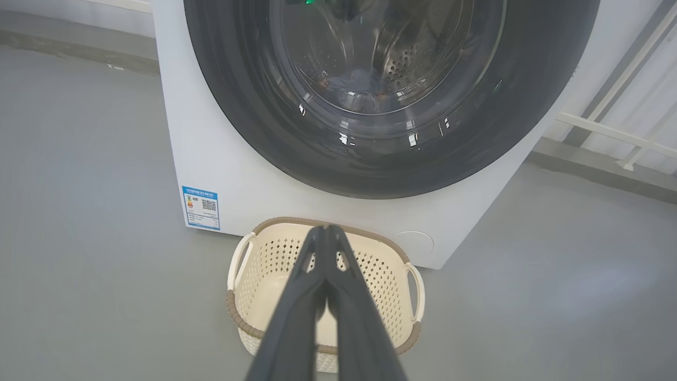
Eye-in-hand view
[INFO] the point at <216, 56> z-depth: 34.2 cm
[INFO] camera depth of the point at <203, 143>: 45.3 cm
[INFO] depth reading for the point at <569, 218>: 102.9 cm
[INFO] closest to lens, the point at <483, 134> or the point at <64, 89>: the point at <483, 134>
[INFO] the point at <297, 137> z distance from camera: 41.4 cm
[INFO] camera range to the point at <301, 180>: 45.7 cm
